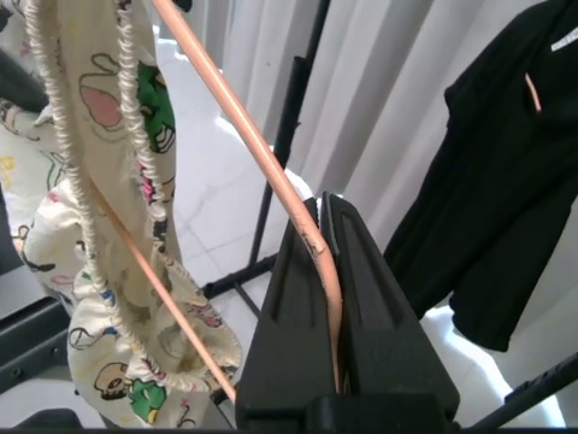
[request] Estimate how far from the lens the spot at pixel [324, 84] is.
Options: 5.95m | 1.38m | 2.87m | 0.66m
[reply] 1.38m
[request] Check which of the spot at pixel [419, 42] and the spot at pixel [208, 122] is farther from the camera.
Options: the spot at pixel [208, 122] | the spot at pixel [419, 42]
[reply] the spot at pixel [208, 122]
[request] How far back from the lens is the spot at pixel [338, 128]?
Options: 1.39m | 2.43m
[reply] 1.39m
